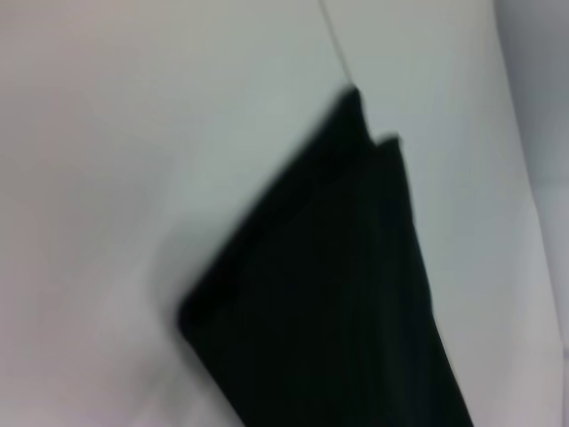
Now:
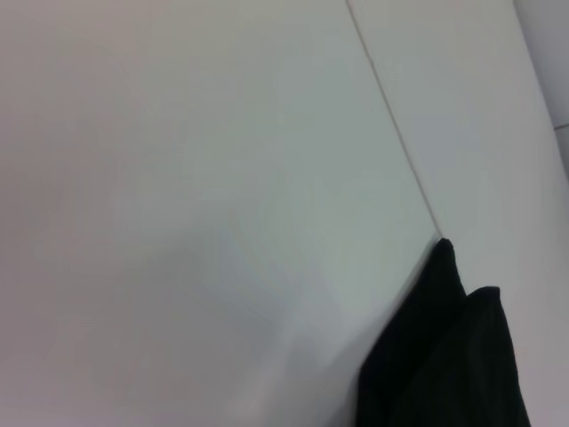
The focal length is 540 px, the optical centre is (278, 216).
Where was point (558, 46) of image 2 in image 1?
out of view
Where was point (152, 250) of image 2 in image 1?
[15, 68]
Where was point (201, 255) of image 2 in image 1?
[75, 80]
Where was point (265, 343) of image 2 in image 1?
[152, 174]
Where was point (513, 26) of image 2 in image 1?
out of view
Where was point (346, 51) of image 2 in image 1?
out of view
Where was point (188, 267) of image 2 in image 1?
[60, 90]
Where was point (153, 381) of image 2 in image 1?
[23, 196]
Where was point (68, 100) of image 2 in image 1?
out of view
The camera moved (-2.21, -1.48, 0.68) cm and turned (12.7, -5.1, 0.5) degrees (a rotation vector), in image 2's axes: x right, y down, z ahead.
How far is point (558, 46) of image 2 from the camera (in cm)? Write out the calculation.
Same point in image 1: out of view, so can't triangulate
Estimated depth: about 76.6 cm
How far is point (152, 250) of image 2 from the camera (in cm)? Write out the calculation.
Same point in image 1: (15, 68)
Lens distortion: small
Without the rotation = (15, 68) rotated by (-12.7, 5.1, -0.5) degrees = (79, 196)
Disparity in x = 79 - 152 = -73 px
Pixels from centre = 79 - 278 = -199 px
Depth = (focal length * move right - pixels from centre * move ahead) / disparity = (540 * (-2.21) - (-199) * 0.68) / (-73) = (-1193.4 - (-135.32)) / (-73) = -1058.08 / (-73) = 14.5 cm
